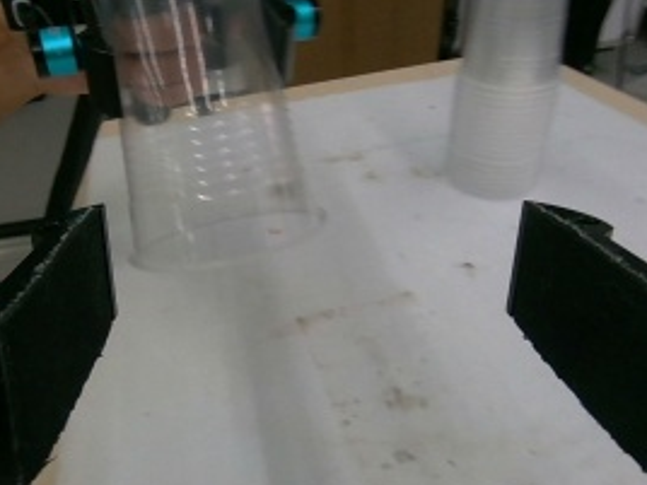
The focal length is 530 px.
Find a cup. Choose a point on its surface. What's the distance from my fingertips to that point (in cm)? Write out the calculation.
Where the fingertips would meet: at (296, 240), depth ≈ 11.2 cm
Cup: at (223, 203), depth ≈ 13.5 cm
Ahead = object depth - fingertip depth = 13.5 - 11.2 = 2.3 cm
Right of the fingertips ≈ -1.7 cm
Down from the fingertips ≈ -0.8 cm
Straight-line distance = √(ahead² + right² + down²) = √(2.3² + (-1.7)² + (-0.8)²) = 3.0 cm
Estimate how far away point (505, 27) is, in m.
0.339
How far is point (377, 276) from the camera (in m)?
0.343
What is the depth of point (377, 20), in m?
1.893
